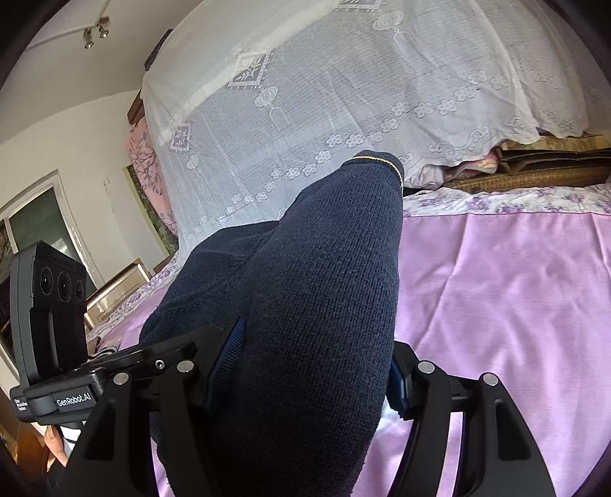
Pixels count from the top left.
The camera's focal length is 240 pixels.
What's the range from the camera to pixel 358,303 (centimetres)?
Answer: approximately 9 centimetres
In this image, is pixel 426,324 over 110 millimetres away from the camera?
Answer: yep
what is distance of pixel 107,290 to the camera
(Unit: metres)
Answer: approximately 1.18 metres
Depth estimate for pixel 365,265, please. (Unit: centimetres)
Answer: approximately 10 centimetres
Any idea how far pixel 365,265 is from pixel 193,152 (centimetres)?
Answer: approximately 99 centimetres
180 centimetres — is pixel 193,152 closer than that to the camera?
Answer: yep
